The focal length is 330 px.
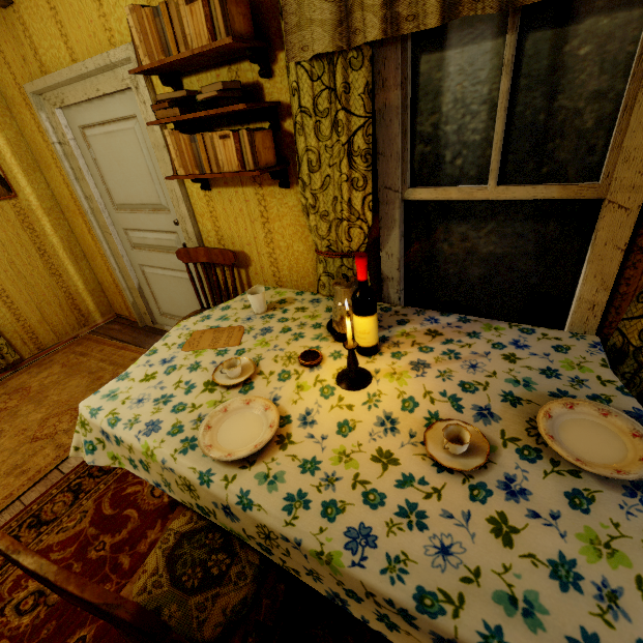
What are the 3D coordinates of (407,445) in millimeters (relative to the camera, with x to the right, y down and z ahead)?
(284, 410, 1095)

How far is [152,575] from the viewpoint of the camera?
1110 millimetres

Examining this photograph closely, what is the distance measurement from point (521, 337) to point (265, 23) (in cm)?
193

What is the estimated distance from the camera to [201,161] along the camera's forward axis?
1.94 m

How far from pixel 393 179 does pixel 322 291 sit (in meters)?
0.77

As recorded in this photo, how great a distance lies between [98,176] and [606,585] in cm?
396

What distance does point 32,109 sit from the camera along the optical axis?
290cm

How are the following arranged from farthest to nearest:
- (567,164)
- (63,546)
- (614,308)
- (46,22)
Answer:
(46,22) → (63,546) → (614,308) → (567,164)

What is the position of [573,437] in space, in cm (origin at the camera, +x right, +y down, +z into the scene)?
(79, 36, 103)

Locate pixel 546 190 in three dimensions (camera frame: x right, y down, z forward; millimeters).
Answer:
(964, -564, 1408)

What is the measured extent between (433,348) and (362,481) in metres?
0.73

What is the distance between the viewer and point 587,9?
1127 mm

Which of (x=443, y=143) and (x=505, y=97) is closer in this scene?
(x=505, y=97)

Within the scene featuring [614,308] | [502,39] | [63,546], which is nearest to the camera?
[502,39]

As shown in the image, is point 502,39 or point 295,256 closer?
point 502,39

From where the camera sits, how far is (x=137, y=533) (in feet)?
6.04

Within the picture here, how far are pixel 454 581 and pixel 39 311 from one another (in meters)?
4.36

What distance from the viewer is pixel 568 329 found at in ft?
5.33

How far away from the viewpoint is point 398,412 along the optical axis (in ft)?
4.00

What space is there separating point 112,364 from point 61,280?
1.24m

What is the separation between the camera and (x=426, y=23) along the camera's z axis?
116 cm

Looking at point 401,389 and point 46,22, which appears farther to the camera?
point 46,22

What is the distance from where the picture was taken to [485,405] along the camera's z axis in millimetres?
1196
